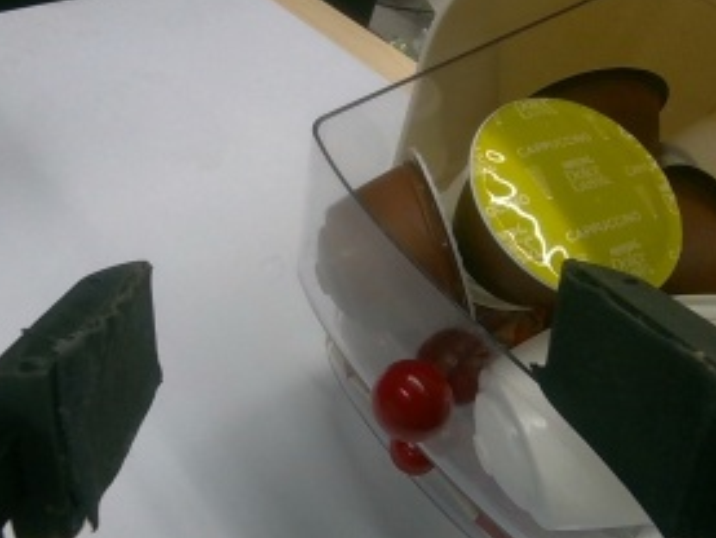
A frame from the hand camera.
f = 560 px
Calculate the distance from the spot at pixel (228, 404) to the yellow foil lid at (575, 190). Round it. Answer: 0.17 m
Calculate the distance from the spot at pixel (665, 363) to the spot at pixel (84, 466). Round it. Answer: 0.07 m
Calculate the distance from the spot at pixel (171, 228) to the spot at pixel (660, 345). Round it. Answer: 0.27 m
